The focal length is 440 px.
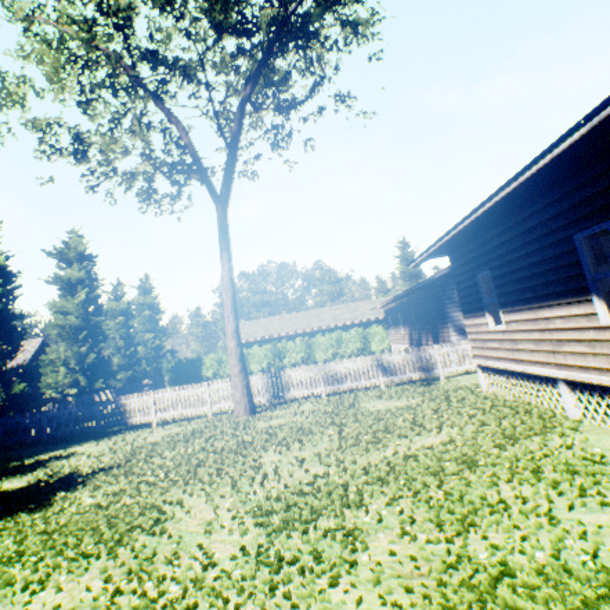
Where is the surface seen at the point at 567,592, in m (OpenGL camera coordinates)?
(2.16, -2.34, -4.16)

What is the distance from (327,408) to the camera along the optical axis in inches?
619

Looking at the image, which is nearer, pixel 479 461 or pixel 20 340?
pixel 479 461

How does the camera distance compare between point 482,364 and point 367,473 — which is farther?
point 482,364

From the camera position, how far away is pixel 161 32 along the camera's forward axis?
16691 millimetres

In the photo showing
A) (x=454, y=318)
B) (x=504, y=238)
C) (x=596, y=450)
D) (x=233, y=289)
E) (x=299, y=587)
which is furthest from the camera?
(x=454, y=318)

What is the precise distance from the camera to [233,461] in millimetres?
10530

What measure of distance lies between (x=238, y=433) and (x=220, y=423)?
2.36 meters

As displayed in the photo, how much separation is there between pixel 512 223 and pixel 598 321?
3019mm

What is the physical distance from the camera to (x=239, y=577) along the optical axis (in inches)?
212

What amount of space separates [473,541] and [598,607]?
1.51 m

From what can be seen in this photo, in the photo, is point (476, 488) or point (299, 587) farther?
point (476, 488)

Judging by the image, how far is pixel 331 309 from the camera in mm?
52545

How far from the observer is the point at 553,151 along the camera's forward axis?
5.91 m

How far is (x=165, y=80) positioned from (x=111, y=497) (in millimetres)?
17723

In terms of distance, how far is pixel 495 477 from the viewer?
694 cm

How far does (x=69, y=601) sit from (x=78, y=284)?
31183mm

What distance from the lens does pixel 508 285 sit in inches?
438

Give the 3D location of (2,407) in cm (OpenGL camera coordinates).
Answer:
(-1564, -515, -2262)

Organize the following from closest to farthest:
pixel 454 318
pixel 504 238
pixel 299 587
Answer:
pixel 299 587 → pixel 504 238 → pixel 454 318

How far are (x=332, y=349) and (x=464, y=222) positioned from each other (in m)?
35.7

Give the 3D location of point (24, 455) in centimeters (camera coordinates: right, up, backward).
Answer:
(-1048, -550, -1662)

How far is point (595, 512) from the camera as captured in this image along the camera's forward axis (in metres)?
5.59
